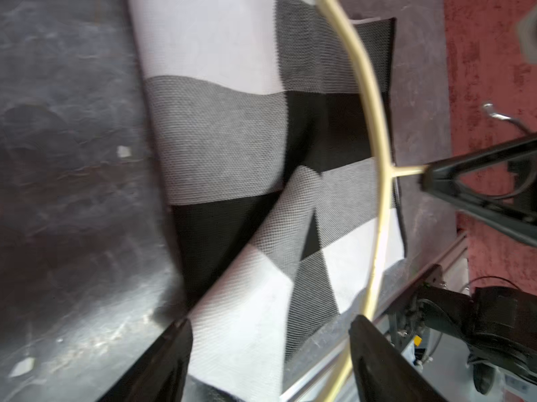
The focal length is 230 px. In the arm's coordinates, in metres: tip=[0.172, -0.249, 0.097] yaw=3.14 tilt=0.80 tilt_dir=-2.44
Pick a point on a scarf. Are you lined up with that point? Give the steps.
Scarf: at (239, 312)
Spot straight below the gripper: (201, 278)
Error right in the image ≈ 0.014 m
Error up in the image ≈ -0.016 m
Image right, in the arm's axes = (cos(yaw), sin(yaw)) = (cos(3.14), sin(3.14)) = (-1.000, 0.002)
Image up, in the arm's axes = (-sin(yaw), cos(yaw)) = (-0.002, -1.000)
Move = error right × image right + error up × image up = 0.014 × (-1.000, 0.002) + (-0.016) × (-0.002, -1.000) = (-0.014, 0.016) m
New position = tip + move = (0.172, -0.249) + (-0.014, 0.016) = (0.158, -0.233) m
Length of the move = √((-0.014)² + 0.016²) = 0.021 m
Lined up (within 0.02 m)? 0.021 ≥ 0.02, so no
